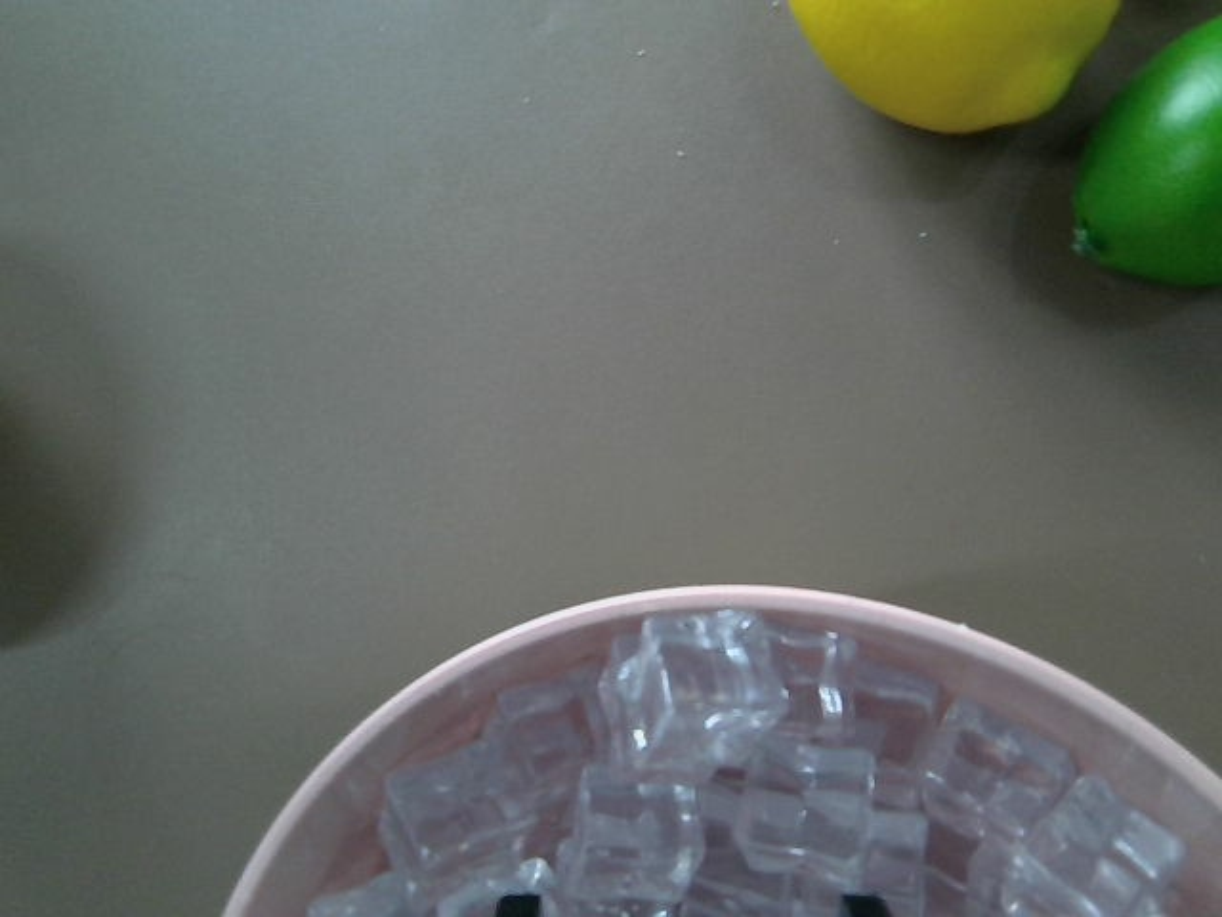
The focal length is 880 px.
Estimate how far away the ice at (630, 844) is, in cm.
18.3
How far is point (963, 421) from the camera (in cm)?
23.2
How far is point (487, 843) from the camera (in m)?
0.176
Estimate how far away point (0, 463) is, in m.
0.291
